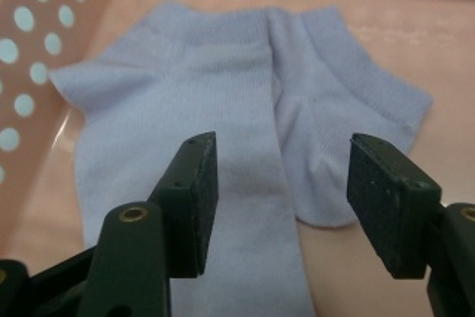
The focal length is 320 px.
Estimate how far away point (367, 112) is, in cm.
13.3
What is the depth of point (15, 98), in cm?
12.7
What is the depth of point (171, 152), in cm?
12.4
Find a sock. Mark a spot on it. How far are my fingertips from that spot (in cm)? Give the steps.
Where the fingertips would meet: pixel (283, 161), depth ≈ 11.2 cm
Sock: pixel (343, 97), depth ≈ 13.5 cm
Ahead = object depth - fingertip depth = 13.5 - 11.2 = 2.3 cm
Right of the fingertips ≈ 2.7 cm
Down from the fingertips ≈ -2.5 cm
Total distance = √(ahead² + right² + down²) = √(2.3² + 2.7² + (-2.5)²) = 4.3 cm
